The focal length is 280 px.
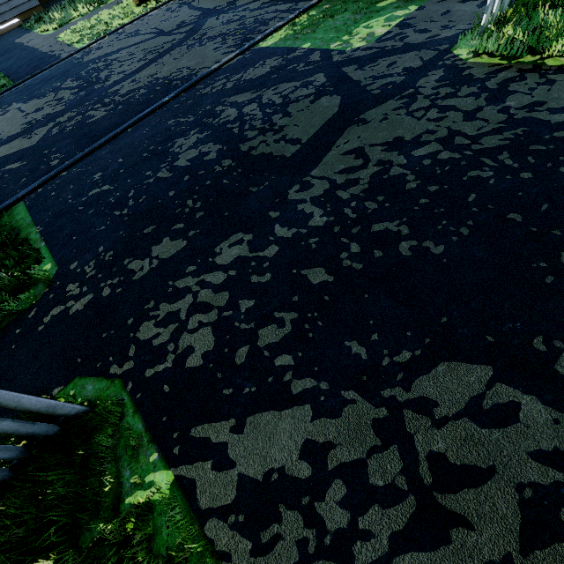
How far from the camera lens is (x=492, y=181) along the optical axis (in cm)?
246

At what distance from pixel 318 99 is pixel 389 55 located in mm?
1352

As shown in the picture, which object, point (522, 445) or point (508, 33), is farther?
point (508, 33)

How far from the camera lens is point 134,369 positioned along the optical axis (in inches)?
92.0

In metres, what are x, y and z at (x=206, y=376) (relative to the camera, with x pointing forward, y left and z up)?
(2.13, 0.57, -0.72)

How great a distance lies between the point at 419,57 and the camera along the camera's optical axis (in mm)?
3996

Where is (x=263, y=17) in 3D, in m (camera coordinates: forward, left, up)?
(6.86, 0.44, 6.45)

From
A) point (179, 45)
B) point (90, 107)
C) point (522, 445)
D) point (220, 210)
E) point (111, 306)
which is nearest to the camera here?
point (522, 445)

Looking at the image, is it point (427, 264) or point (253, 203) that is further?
point (253, 203)

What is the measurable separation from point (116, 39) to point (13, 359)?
1082 cm

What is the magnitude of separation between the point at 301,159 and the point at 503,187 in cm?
202

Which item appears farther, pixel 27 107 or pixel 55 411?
pixel 27 107

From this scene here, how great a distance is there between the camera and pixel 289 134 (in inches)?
146

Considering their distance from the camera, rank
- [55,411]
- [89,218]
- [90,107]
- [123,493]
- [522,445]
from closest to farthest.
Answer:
[522,445] < [123,493] < [55,411] < [89,218] < [90,107]

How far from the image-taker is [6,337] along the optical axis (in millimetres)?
2885

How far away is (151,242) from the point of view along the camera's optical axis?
10.4ft

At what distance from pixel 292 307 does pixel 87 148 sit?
5.40 metres

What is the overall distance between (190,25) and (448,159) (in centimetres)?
884

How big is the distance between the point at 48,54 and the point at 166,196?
36.9ft

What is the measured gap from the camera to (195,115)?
473cm

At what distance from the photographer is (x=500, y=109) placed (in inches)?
116

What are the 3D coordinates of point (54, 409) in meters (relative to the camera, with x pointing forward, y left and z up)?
(1.96, 1.58, -0.89)

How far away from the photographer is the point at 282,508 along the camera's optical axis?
1570mm
